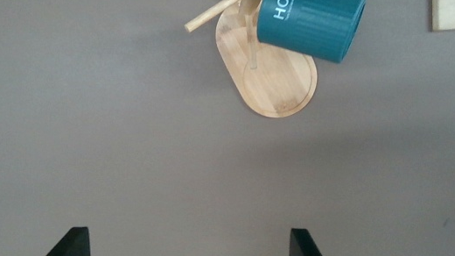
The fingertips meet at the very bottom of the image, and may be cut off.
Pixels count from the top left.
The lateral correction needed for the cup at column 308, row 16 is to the right.
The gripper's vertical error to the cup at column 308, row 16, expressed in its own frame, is 6.0in up.
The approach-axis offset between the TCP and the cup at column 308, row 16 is 7.7in.
